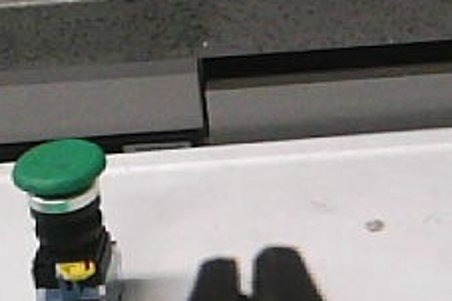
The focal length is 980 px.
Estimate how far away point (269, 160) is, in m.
0.543
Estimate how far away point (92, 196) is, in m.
0.399
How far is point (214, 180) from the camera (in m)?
0.528
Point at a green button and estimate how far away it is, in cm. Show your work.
Position in the image: (58, 170)
Edge pixels: (14, 169), (102, 169)
Span in pixels = 102 − 14 = 88 px
True span ≈ 3.6 cm
Depth = focal length × true span / span in pixels = 980 × 3.6 / 88 = 40.1 cm
